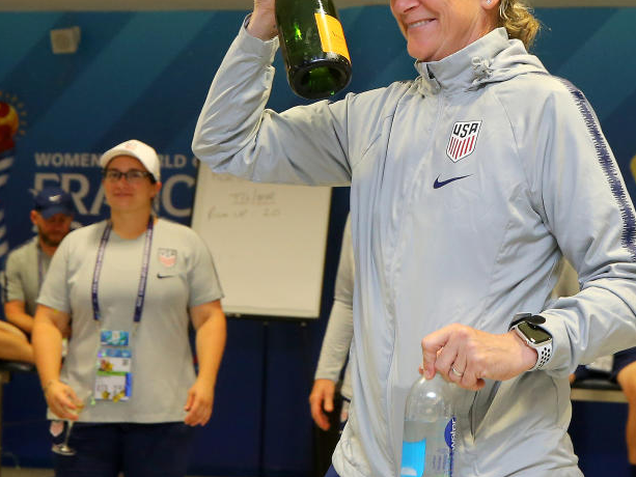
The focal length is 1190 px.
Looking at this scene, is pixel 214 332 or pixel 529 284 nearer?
pixel 529 284

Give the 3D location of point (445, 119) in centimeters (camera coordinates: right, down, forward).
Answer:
(20, -18, 182)

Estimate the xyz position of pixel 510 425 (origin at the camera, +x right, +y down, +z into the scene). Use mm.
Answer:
(275, 267, 1691)

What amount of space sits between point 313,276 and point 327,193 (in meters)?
0.52

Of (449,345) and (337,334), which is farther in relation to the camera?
(337,334)

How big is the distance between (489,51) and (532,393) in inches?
20.6

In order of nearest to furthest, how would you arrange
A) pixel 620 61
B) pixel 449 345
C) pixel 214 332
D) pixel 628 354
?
pixel 449 345 → pixel 214 332 → pixel 628 354 → pixel 620 61

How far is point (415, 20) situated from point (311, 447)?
5991 mm

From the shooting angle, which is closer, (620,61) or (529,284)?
(529,284)

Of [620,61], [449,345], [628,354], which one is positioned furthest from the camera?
[620,61]

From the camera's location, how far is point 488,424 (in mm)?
1696

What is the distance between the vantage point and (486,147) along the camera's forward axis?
68.6 inches

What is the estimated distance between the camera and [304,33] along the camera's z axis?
199 centimetres

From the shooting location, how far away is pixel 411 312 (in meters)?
1.73

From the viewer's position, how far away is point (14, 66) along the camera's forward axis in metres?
8.21

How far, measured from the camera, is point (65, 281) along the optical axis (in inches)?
163

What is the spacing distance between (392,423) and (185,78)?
20.9 feet

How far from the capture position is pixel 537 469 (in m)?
1.68

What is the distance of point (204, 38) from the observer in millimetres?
7859

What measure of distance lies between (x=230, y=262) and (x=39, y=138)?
68.5 inches

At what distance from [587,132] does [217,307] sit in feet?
8.83

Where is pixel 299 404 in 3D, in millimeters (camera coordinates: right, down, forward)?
(-117, 1061, 7631)

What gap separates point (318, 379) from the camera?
170 inches
